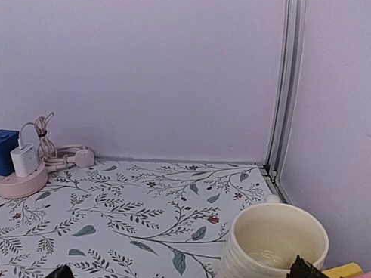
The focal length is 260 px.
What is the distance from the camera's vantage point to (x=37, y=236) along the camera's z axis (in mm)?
280

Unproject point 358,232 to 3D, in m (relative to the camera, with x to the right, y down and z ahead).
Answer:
(0.211, 0.110, 0.250)

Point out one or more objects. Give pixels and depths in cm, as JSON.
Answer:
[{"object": "cream cup", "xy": [277, 244], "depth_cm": 24.2}]

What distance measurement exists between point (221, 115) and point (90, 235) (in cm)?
32.4

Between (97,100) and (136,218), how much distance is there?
25.2cm

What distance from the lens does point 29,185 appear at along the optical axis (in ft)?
1.16

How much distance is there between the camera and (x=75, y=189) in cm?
38.8

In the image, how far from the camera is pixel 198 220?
0.34 m

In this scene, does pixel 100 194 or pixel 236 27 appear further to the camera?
pixel 236 27

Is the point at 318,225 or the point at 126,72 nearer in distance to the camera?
the point at 318,225

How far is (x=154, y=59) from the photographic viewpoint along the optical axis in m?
0.45

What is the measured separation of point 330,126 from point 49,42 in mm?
511

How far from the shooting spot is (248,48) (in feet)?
1.47

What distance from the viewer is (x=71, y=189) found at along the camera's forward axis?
388 millimetres

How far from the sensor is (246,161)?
0.53 m

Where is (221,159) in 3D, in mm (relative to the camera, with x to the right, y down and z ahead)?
(74, 43, 532)

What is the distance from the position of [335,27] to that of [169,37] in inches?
10.99

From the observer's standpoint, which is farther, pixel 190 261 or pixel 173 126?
pixel 173 126
